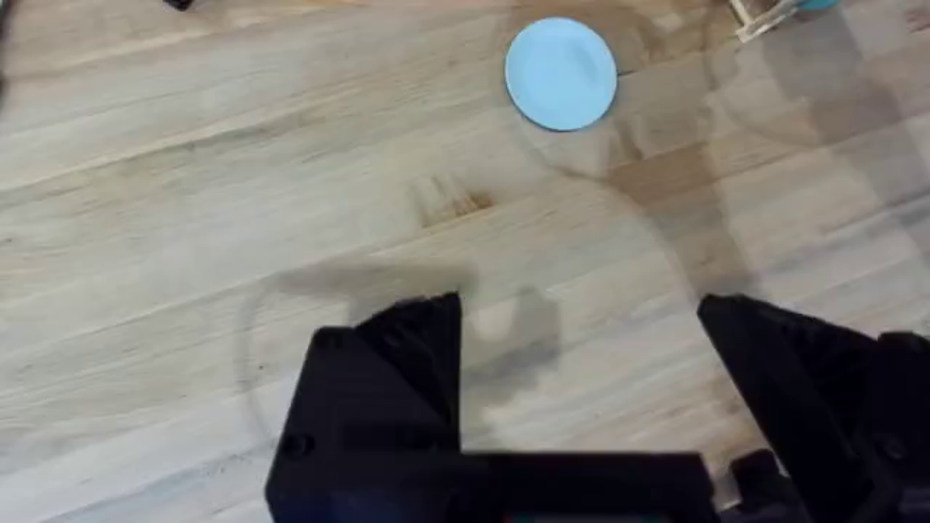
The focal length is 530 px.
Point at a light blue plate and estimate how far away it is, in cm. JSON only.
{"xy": [560, 66], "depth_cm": 53.0}
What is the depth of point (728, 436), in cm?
53.3
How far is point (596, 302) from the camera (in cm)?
52.3
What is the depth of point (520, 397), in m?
0.505
